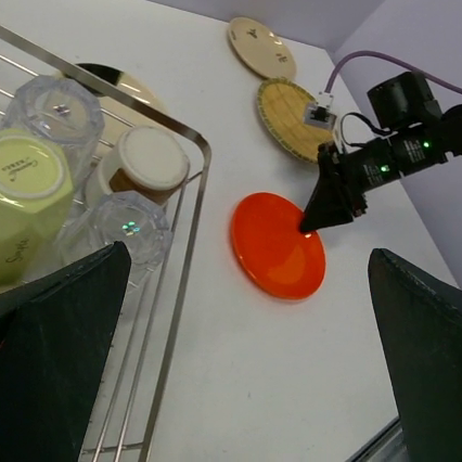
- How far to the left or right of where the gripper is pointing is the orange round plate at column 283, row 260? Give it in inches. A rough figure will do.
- Right: 1 in
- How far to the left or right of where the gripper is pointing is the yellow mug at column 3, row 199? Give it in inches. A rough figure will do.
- Left: 6 in
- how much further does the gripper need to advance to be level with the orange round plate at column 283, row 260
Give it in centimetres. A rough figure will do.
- 22 cm
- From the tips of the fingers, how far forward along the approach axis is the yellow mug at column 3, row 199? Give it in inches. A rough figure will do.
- 3 in
